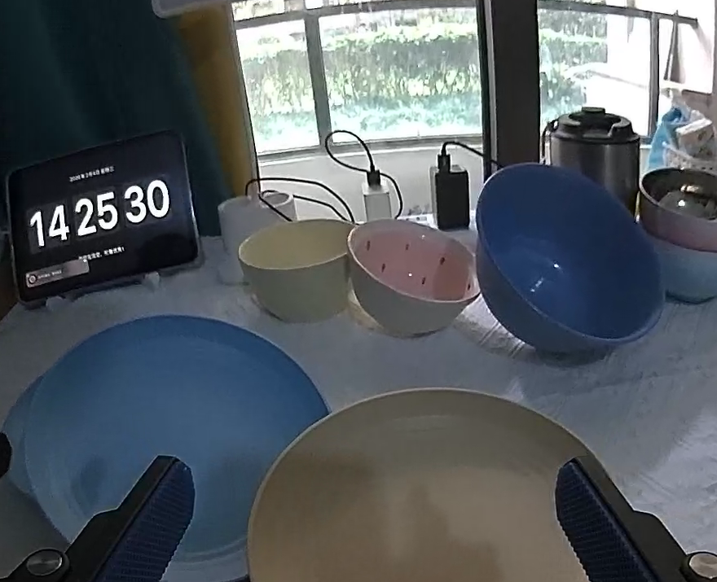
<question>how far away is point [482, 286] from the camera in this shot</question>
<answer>14.2 inches.</answer>
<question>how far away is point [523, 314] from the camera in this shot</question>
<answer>12.6 inches.</answer>
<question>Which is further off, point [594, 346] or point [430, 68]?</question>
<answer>Point [430, 68].</answer>
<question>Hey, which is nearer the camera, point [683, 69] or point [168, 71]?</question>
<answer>Point [168, 71].</answer>
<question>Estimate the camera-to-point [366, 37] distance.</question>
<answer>73.5 inches.</answer>
